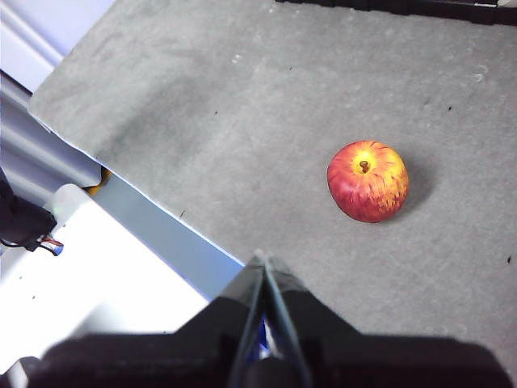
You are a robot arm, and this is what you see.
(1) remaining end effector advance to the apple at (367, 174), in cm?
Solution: The gripper's remaining advance to be level with the apple at (367, 174) is 18.3 cm.
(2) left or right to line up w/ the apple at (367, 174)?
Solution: To grasp the apple at (367, 174), the jaws have to slide right.
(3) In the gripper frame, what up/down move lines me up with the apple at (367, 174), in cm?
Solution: For the arm to point straight at the apple at (367, 174), its up/down shift in the gripper's own frame is 2.6 cm down.
